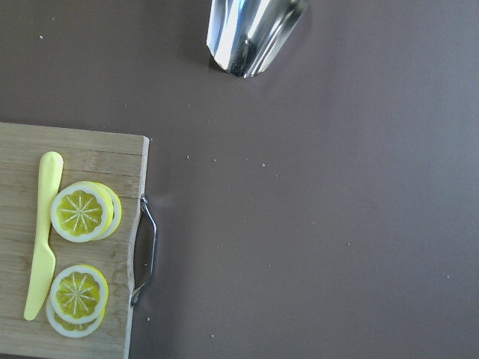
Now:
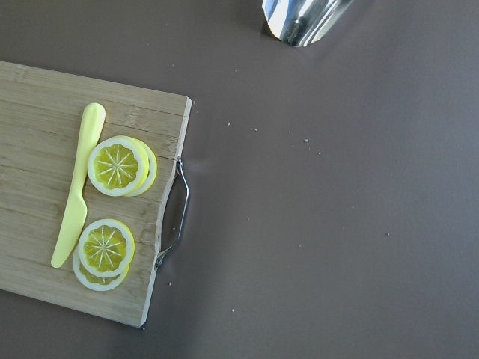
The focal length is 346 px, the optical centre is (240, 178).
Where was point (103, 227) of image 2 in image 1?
[74, 274]
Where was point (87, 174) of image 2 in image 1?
[51, 223]
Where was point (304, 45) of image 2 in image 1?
[251, 75]
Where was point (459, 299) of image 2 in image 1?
[418, 295]
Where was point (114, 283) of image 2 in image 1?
[92, 328]
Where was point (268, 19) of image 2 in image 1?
[214, 54]
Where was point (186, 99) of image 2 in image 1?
[143, 138]
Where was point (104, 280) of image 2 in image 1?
[81, 326]
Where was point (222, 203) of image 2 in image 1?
[190, 234]
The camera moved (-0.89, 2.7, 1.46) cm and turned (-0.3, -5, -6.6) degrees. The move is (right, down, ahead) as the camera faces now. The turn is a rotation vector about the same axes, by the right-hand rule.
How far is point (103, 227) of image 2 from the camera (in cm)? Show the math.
In image 1: (74, 274)
Lens distortion: small
Without the rotation = (74, 274) rotated by (0.3, 5, 6.6) degrees = (101, 251)
Parallax in y = 251 - 227 = 24 px
Pixels from centre = 251 - 178 = 73 px
Depth = (focal length * move down - pixels from centre * move ahead) / parallax = (346 * 2.7 - 73 * 1.46) / 24 = (934.2 - 106.58) / 24 = 827.62 / 24 = 34.5 cm
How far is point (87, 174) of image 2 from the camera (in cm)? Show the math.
In image 1: (51, 223)
Lens distortion: small
Without the rotation = (51, 223) rotated by (0.3, 5, 6.6) degrees = (85, 200)
Parallax in y = 200 - 174 = 26 px
Pixels from centre = 200 - 178 = 22 px
Depth = (focal length * move down - pixels from centre * move ahead) / parallax = (346 * 2.7 - 22 * 1.46) / 26 = (934.2 - 32.12) / 26 = 902.08 / 26 = 34.7 cm
